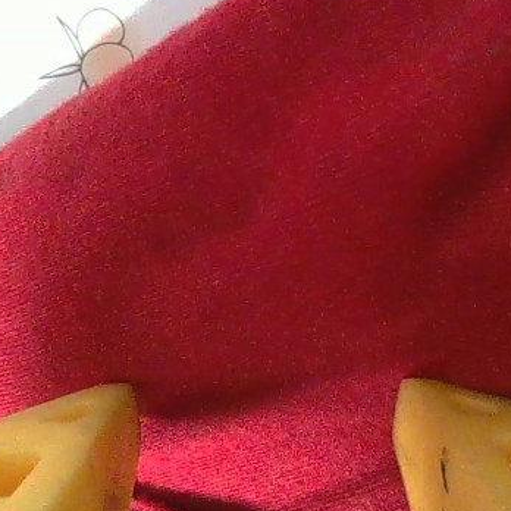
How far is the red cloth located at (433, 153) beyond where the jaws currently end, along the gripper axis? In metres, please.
0.007 m

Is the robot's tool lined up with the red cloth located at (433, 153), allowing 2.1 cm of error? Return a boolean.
false

